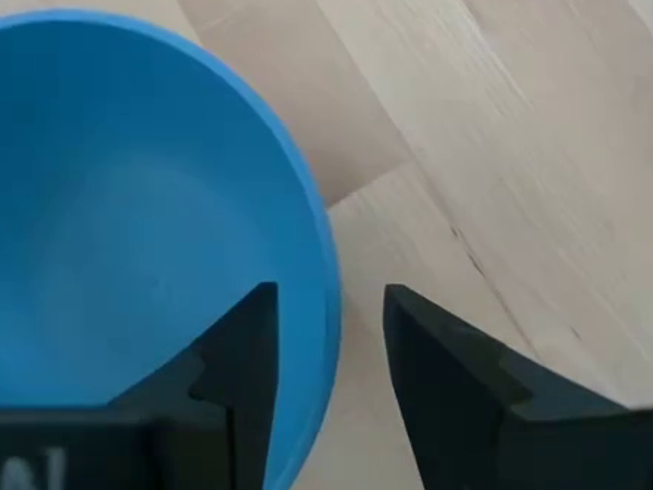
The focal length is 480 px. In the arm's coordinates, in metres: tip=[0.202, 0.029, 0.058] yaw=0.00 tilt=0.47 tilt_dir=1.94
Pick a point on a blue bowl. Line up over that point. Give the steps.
Blue bowl: at (70, 196)
Going straight down, the gripper lands at: (357, 288)
Gap right in the image: about -0.101 m
Gap up in the image: about 0.033 m
Image right, in the arm's axes = (cos(yaw), sin(yaw)) = (cos(0.00), sin(0.00)) = (1.000, 0.000)
Image up, in the arm's axes = (-sin(yaw), cos(yaw)) = (0.000, 1.000)
Move = gap right * image right + gap up * image up = -0.101 * (1.000, 0.000) + 0.033 * (0.000, 1.000) = (-0.101, 0.033) m
Target = tip + move = (0.202, 0.029) + (-0.101, 0.033) = (0.101, 0.062) m
Distance to move = sqrt((-0.101)^2 + 0.033^2) = 0.106 m
Lined up before moving (within 0.02 m)? 0.106 >= 0.02, so no
